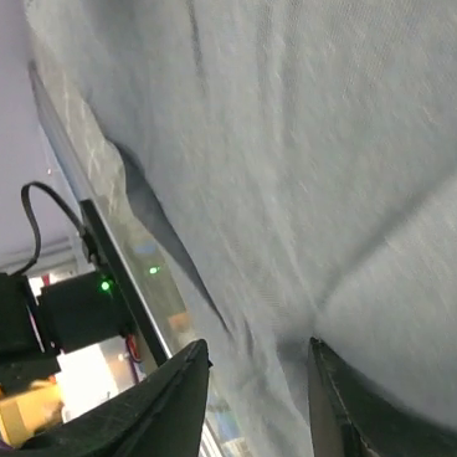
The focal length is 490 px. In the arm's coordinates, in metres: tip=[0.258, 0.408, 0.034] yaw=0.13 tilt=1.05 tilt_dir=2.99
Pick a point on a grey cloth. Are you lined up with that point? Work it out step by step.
Grey cloth: pixel (411, 180)
Where the gripper would land if lowered straight down: (297, 334)
Gap right in the image ≈ 0.037 m
Gap up in the image ≈ 0.065 m
Image right, in the arm's axes = (cos(yaw), sin(yaw)) = (cos(0.13), sin(0.13)) = (0.992, 0.130)
Image up, in the arm's axes = (-sin(yaw), cos(yaw)) = (-0.130, 0.992)
Move = gap right · image right + gap up · image up = 0.037 · (0.992, 0.130) + 0.065 · (-0.130, 0.992) = (0.028, 0.069) m
New position = tip + move = (0.258, 0.408) + (0.028, 0.069) = (0.286, 0.477) m
Distance to move = √(0.028² + 0.069²) = 0.074 m
Lined up (within 0.02 m)? 0.074 ≥ 0.02, so no
